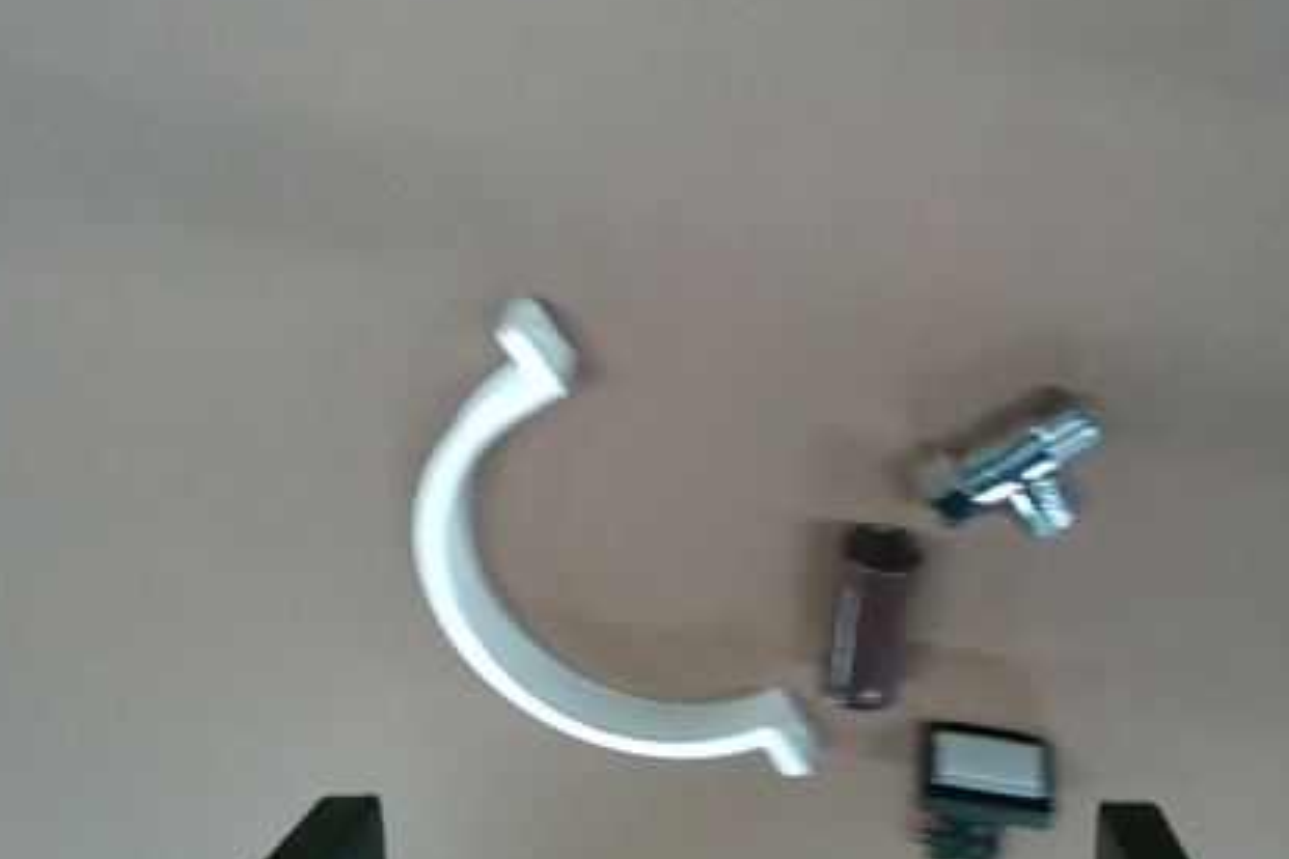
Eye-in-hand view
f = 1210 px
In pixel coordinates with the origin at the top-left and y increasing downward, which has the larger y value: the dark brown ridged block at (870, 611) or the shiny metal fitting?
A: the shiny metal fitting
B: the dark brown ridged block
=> B
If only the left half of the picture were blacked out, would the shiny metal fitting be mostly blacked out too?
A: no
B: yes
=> A
